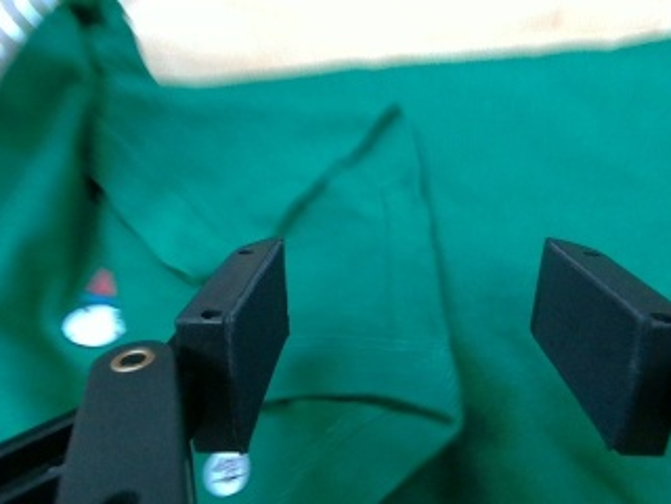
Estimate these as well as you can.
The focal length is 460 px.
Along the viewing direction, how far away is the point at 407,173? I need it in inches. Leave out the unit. 6.1
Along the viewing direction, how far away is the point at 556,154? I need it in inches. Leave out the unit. 6.2
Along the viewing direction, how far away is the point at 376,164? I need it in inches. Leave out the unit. 6.4
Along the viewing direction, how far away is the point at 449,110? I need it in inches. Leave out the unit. 7.0
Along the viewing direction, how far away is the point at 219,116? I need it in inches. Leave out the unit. 8.0
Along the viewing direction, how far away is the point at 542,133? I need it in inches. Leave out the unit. 6.5
